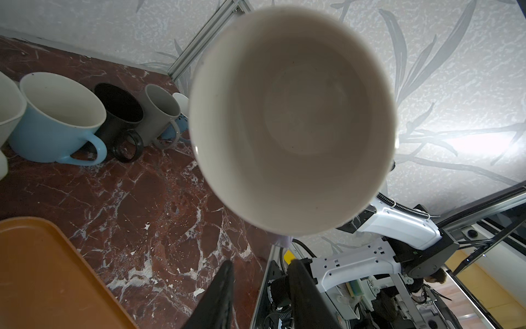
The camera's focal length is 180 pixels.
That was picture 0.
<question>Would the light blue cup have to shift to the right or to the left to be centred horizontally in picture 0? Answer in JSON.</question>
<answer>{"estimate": "right"}</answer>
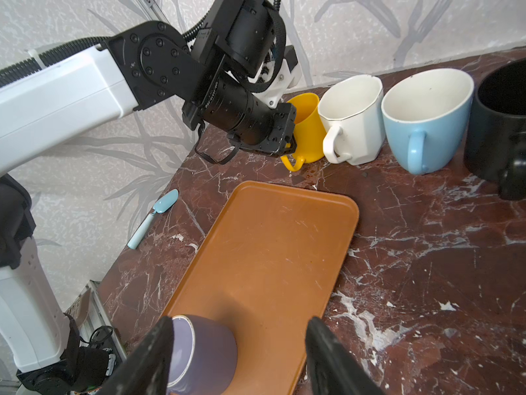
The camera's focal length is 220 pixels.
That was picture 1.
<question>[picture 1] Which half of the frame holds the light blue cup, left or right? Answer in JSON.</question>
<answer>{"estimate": "right"}</answer>
